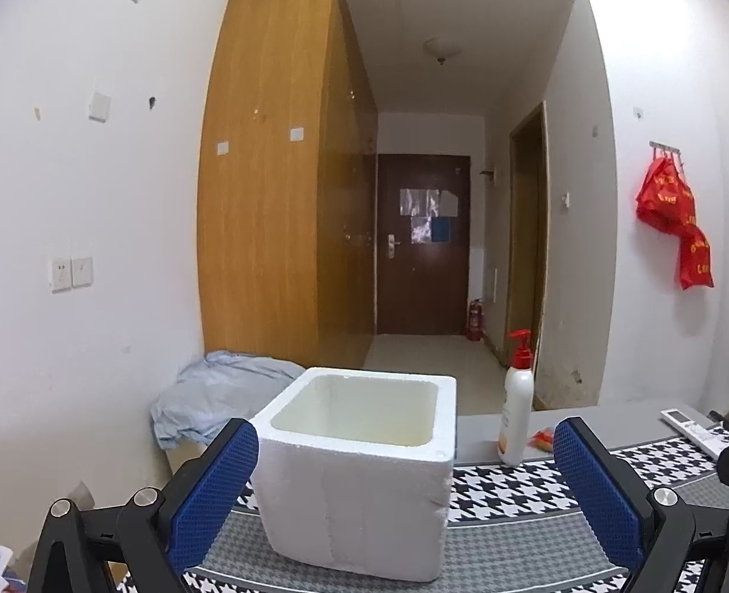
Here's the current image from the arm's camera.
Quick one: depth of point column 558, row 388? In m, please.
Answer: It's 1.758 m away.
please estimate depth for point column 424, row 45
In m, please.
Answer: Looks like 2.161 m.
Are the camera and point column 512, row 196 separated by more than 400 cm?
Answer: no
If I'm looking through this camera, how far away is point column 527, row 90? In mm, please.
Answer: Close to 2161 mm.
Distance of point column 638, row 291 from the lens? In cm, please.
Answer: The depth is 121.2 cm.
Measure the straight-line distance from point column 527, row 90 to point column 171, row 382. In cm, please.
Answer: Roughly 288.7 cm.
